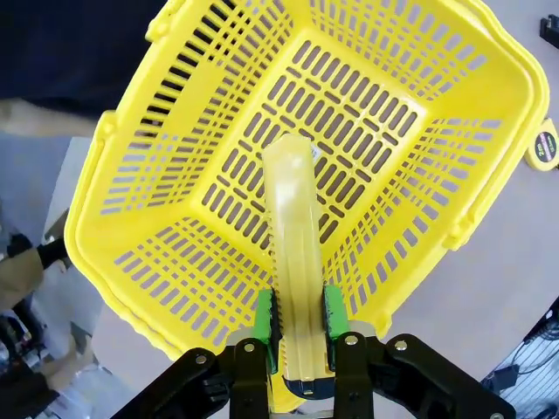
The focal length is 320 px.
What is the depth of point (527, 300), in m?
0.35
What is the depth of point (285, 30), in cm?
31.8
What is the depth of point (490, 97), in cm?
19.6
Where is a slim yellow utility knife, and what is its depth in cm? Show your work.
Location: (295, 263)
Opposite edges: (273, 260), (321, 255)
Apparent span = √((321 - 273)² + (260 - 255)²) = 48 px
Real span ≈ 2.1 cm
Distance from the camera = focal length · real span / apparent span = 320 · 2.1 / 48 = 14.0 cm
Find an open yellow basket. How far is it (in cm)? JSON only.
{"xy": [175, 263], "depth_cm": 32.1}
